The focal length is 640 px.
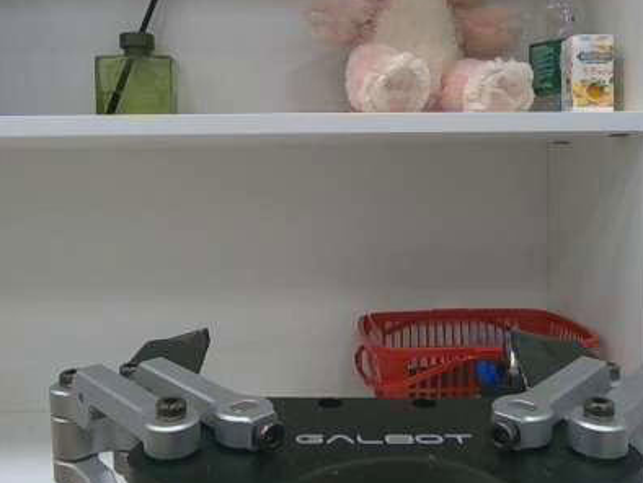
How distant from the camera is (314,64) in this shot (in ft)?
2.581

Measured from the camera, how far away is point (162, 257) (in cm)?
80.2

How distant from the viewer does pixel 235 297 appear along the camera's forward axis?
31.97 inches

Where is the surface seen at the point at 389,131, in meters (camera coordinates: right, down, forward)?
(0.060, -0.099, 0.565)

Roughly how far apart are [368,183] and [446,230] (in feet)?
0.387

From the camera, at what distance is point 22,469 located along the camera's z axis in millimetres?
657

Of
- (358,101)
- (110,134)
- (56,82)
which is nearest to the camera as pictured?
(110,134)

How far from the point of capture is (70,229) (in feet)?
2.604

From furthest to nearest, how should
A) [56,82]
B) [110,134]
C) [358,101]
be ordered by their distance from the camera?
[56,82] → [358,101] → [110,134]

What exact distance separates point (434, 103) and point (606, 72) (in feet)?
0.557

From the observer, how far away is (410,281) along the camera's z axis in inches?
32.36

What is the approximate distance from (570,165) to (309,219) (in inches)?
12.73

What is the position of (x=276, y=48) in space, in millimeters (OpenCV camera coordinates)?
(-56, -242, 783)

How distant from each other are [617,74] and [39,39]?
662mm

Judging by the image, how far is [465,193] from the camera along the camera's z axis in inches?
32.08

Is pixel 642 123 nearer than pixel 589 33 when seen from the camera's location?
Yes

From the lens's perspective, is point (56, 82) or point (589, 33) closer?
point (589, 33)

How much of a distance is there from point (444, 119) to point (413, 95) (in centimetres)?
4.9

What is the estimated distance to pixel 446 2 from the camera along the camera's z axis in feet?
2.269

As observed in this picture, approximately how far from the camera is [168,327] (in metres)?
0.814

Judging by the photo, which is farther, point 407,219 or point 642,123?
point 407,219

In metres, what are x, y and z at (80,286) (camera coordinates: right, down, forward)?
(-0.299, 0.055, 0.802)

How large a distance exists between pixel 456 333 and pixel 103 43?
57.1 cm
